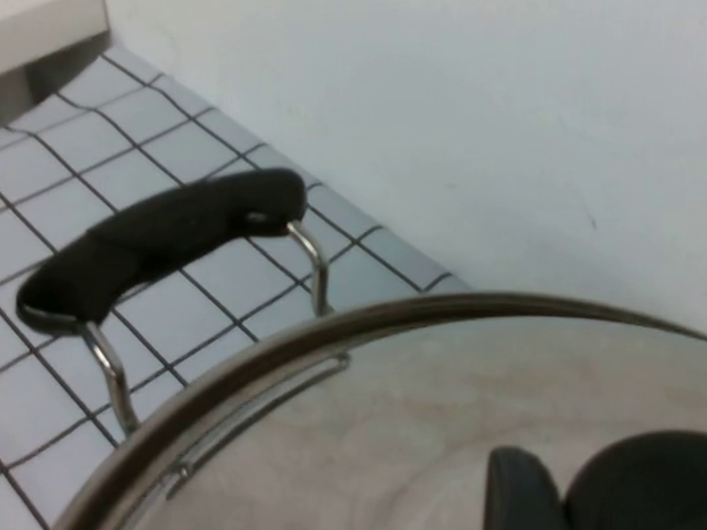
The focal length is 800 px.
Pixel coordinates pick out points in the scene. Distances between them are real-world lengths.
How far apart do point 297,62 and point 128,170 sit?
116 mm

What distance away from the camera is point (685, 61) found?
26.1cm

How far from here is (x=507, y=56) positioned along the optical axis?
311mm

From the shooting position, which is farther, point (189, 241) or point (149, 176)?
point (149, 176)

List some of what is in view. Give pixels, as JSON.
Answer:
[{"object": "lid", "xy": [360, 460]}, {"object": "knob", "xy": [679, 514]}]

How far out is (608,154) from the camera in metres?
0.299

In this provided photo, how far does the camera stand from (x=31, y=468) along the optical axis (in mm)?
319

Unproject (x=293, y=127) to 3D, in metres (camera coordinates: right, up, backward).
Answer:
(-0.032, 0.074, -0.439)

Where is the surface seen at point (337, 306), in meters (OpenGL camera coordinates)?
(-0.008, -0.020, -0.382)

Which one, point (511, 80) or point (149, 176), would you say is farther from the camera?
point (149, 176)

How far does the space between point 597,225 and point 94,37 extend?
0.375 m

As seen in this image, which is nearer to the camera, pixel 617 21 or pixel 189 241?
pixel 189 241

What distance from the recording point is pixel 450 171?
0.365 m

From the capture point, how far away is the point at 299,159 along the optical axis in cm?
44.9

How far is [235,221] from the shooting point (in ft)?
0.712

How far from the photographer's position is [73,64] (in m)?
0.550

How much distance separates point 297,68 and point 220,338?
0.143 meters

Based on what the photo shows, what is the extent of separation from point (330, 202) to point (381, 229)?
3.3 centimetres
